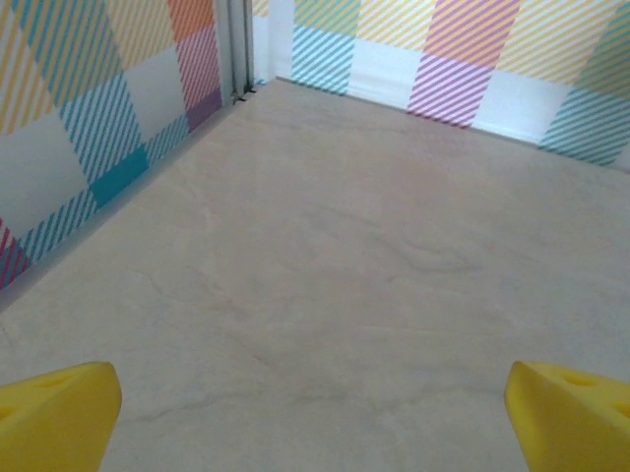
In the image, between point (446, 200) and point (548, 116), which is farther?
point (548, 116)

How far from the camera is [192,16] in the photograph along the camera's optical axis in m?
0.460

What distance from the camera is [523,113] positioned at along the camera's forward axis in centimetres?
47.6

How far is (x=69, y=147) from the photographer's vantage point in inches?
14.23

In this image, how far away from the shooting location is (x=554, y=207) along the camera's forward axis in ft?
1.341

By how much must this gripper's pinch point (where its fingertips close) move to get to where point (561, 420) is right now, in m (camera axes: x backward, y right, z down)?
(0.019, 0.048, 0.000)

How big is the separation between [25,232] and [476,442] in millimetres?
402

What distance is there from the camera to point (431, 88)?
1.637ft

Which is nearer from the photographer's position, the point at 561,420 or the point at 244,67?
the point at 561,420

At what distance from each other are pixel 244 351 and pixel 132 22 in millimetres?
341

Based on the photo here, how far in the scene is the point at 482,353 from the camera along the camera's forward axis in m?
0.286

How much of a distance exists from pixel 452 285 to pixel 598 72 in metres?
0.310

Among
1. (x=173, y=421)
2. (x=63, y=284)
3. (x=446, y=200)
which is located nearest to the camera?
(x=173, y=421)

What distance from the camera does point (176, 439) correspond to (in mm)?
233

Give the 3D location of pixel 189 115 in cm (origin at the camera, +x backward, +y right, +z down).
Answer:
(-52.1, -16.2, -16.5)

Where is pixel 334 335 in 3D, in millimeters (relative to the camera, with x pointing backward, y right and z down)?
(-288, 18, 73)

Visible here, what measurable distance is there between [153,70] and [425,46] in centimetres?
32.4

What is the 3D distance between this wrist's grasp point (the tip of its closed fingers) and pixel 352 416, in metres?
0.179

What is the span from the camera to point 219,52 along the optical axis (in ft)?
1.751

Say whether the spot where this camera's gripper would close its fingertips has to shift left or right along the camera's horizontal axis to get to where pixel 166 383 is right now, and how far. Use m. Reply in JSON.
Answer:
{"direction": "left", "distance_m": 0.096}

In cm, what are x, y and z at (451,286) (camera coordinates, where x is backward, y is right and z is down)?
(-32.8, 12.1, 4.2)

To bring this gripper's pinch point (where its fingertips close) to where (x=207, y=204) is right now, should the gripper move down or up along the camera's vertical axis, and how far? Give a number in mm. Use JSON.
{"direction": "up", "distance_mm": 68}

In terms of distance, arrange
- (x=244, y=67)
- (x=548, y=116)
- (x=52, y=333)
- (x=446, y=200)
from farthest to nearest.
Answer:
(x=244, y=67) > (x=548, y=116) > (x=446, y=200) > (x=52, y=333)

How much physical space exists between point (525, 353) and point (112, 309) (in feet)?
1.028

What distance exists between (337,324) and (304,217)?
4.64 inches

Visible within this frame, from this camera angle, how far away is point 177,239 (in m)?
0.343
